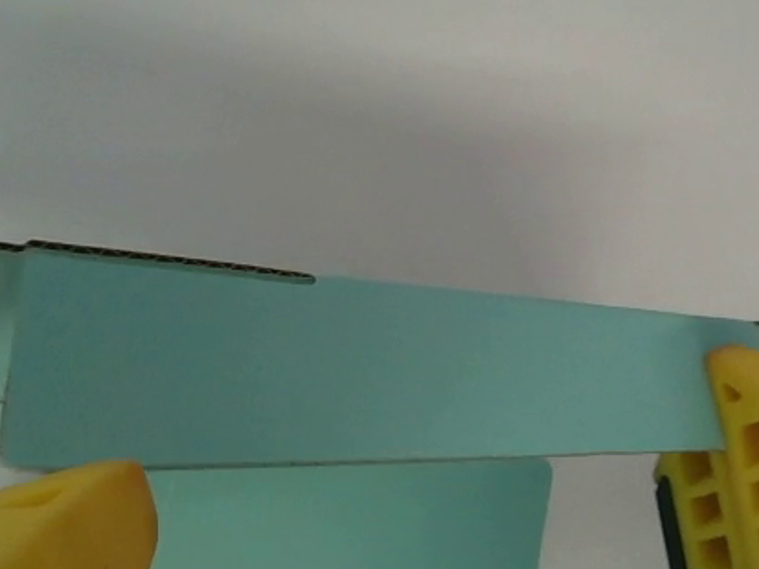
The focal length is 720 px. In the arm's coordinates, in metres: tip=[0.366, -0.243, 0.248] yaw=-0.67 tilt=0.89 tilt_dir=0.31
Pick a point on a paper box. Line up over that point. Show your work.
Paper box: at (355, 380)
Spot straight below the gripper: (331, 472)
Offset right in the picture ≈ 0.005 m
Offset up in the picture ≈ 0.017 m
Picture right, in the arm's axes = (cos(yaw), sin(yaw)) = (cos(-0.67), sin(-0.67)) = (0.784, -0.621)
Picture up, in the arm's axes = (-sin(yaw), cos(yaw)) = (0.621, 0.784)
Move = offset right × picture right + offset up × picture up = 0.005 × (0.784, -0.621) + 0.017 × (0.621, 0.784) = (0.014, 0.010) m
Target = tip + move = (0.366, -0.243) + (0.014, 0.010) = (0.380, -0.233) m
Length of the move = √(0.014² + 0.010²) = 0.017 m
Lined up already (within 0.02 m)? 0.017 < 0.02, so yes
